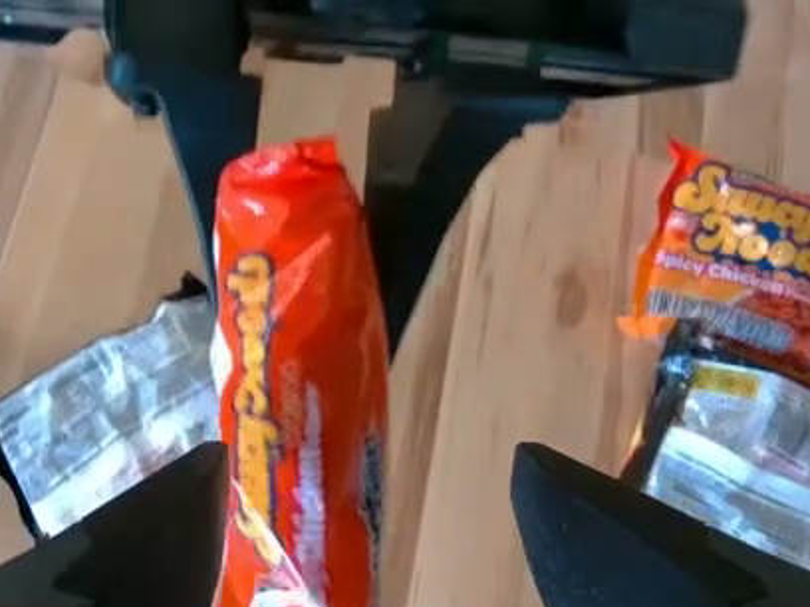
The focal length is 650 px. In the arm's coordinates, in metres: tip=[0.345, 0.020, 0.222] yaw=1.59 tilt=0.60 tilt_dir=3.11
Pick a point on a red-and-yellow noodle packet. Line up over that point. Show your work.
Red-and-yellow noodle packet: pixel (765, 256)
Spot straight below the gripper: (375, 479)
Error right in the picture ~ 0.229 m
Error up in the picture ~ 0.129 m
Picture right, in the arm's axes = (cos(yaw), sin(yaw)) = (cos(1.59), sin(1.59)) = (-0.019, 1.000)
Picture up, in the arm's axes = (-sin(yaw), cos(yaw)) = (-1.000, -0.019)
Move = error right * picture right + error up * picture up = 0.229 * (-0.019, 1.000) + 0.129 * (-1.000, -0.019) = (-0.133, 0.227) m
Target = tip + move = (0.345, 0.020) + (-0.133, 0.227) = (0.212, 0.247) m
Distance to move = sqrt((-0.133)**2 + 0.227**2) = 0.263 m
Already lined up (within 0.02 m)? 0.263 >= 0.02, so no
